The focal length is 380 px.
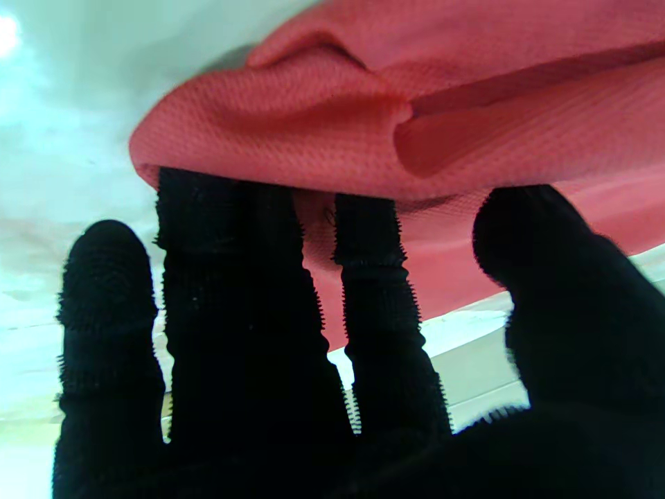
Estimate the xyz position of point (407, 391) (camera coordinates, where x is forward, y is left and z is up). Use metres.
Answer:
(0.098, -0.019, -0.036)

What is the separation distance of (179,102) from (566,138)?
81 millimetres

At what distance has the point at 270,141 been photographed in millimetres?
75

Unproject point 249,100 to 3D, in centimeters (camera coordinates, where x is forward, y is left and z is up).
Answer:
(7.3, 1.6, 2.9)

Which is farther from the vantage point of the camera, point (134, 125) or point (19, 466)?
point (19, 466)

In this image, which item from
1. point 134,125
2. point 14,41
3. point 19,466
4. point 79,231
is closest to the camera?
point 14,41

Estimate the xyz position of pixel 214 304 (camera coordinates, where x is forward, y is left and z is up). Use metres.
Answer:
(0.081, 0.026, -0.012)

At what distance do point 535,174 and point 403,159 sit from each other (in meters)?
0.030

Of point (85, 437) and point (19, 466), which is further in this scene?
point (19, 466)

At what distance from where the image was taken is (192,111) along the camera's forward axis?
7.0 cm

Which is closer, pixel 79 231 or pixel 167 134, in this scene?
pixel 167 134

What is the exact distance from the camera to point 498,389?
1.624ft

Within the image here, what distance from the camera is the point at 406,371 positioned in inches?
3.96

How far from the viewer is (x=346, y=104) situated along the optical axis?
80 millimetres

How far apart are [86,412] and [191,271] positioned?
0.037 metres

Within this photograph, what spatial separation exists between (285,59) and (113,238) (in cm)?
5.8

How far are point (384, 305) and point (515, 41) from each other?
67 millimetres

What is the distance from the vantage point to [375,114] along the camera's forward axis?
80mm

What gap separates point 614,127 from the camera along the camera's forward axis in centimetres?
9.1

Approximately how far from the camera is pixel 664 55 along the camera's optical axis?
9.3 cm

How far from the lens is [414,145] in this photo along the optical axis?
8.4 cm

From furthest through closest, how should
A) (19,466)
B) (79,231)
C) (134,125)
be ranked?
(19,466)
(79,231)
(134,125)

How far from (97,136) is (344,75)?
5.6 cm
